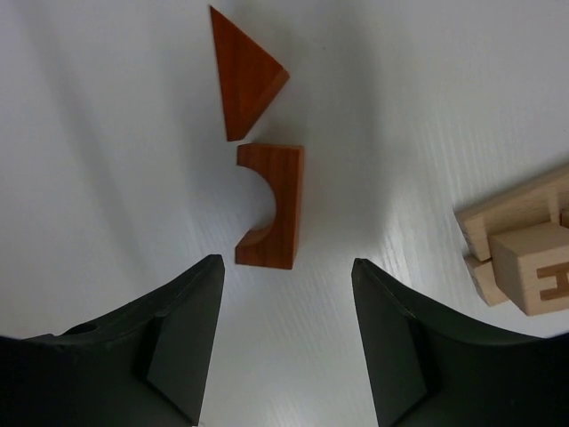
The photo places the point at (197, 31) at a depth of 17.7 cm.
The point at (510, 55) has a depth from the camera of 16.5 cm.
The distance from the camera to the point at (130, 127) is 19.3 cm.
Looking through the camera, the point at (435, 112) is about 17.4 cm away.
